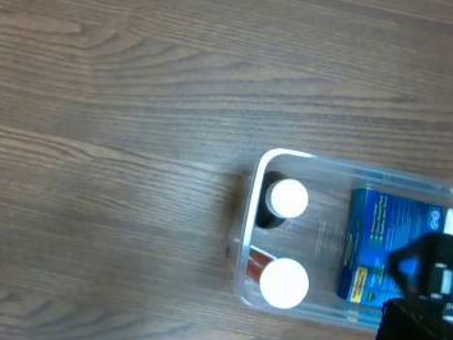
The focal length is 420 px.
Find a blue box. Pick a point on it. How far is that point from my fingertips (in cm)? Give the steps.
Where the fingertips would meet: at (176, 314), depth ~ 9.5 cm
Blue box: at (392, 219), depth ~ 40.9 cm
Ahead = object depth - fingertip depth = 40.9 - 9.5 = 31.4 cm
Right of the fingertips ~ 21.1 cm
Down from the fingertips ~ 1.8 cm
Distance = sqrt(ahead**2 + right**2 + down**2) = sqrt(31.4**2 + 21.1**2 + 1.8**2) = 37.9 cm
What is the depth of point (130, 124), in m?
0.433
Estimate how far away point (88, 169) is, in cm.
42.5
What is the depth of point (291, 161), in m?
0.387
